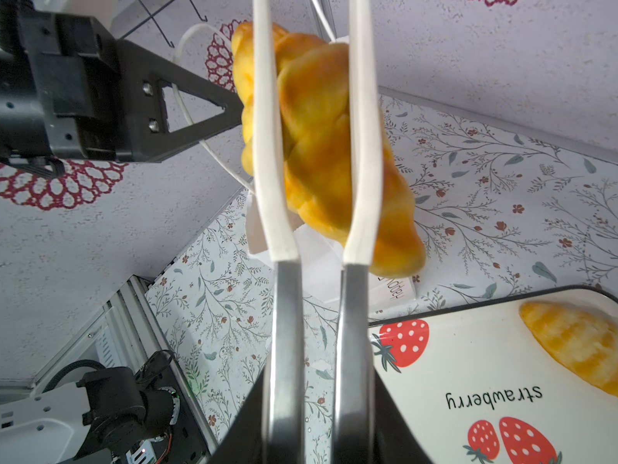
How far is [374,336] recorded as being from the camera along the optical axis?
0.388 meters

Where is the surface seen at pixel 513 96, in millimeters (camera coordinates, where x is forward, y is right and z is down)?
(457, 380, -236)

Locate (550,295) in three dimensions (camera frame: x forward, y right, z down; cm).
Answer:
(32.8, 31.8, 7.8)

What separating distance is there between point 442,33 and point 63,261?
33.09 inches

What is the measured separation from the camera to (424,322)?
14.63 inches

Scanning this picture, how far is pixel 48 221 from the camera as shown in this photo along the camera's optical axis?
1.601 feet

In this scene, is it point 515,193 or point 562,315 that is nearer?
point 562,315

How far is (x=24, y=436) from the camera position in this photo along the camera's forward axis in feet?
0.902

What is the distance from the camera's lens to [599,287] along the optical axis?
12.85 inches

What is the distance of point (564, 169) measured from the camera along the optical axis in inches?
15.92

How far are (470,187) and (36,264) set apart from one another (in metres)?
0.811

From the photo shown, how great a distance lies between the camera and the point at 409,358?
0.364 m

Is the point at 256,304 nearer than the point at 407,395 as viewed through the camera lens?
No

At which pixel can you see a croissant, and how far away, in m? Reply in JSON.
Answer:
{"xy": [597, 357], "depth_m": 0.264}

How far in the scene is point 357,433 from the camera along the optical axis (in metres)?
0.061

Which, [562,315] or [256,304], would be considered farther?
[256,304]

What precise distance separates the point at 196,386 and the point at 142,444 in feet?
0.375
